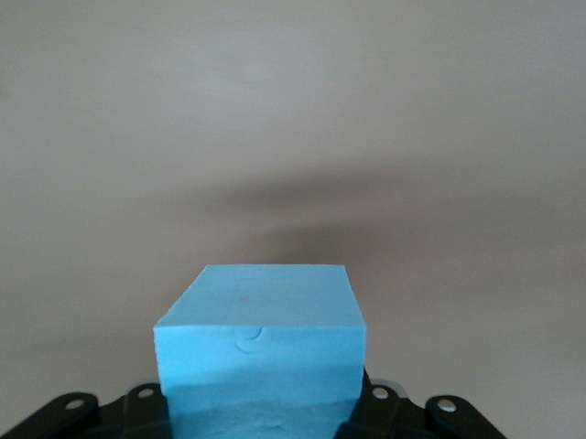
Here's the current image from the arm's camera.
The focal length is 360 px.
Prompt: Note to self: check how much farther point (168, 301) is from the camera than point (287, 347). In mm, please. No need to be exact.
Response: 233

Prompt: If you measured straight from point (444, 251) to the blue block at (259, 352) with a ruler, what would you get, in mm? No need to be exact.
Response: 284

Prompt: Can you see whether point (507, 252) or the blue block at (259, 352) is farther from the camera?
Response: point (507, 252)

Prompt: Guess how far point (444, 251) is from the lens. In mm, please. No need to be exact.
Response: 345

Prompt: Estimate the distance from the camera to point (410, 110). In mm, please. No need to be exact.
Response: 304

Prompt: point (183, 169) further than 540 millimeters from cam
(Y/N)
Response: N

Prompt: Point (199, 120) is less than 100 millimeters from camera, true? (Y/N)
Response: N

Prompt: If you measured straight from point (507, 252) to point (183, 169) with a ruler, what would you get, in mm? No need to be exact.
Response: 319

